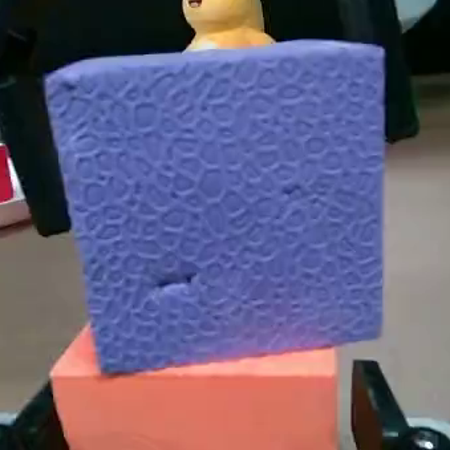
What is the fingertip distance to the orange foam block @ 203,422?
approx 0.051 m
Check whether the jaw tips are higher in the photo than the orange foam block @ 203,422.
yes
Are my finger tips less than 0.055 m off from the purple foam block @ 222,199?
no
